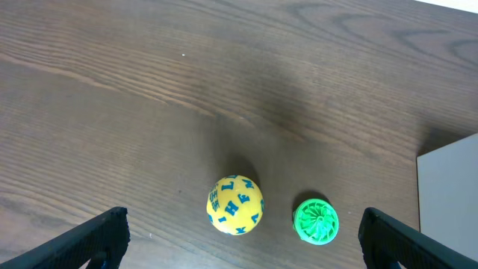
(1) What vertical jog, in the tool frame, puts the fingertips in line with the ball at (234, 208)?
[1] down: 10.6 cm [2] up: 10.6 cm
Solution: 1
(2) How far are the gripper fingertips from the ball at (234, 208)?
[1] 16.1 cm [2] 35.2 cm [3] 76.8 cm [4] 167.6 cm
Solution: 1
